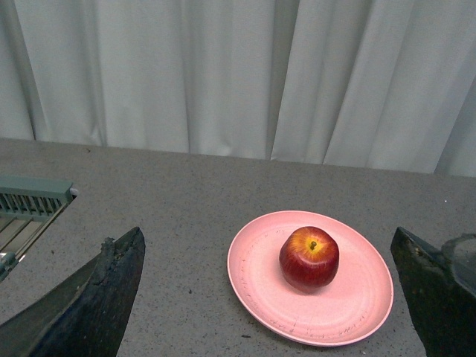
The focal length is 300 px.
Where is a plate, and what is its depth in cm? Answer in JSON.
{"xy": [338, 315], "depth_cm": 38.2}
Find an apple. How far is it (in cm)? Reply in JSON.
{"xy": [309, 252], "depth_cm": 37.8}
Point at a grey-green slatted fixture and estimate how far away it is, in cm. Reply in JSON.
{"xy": [32, 201], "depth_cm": 60.5}
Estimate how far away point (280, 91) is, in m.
0.643
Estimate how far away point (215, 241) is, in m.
0.489
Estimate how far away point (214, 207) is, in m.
0.562
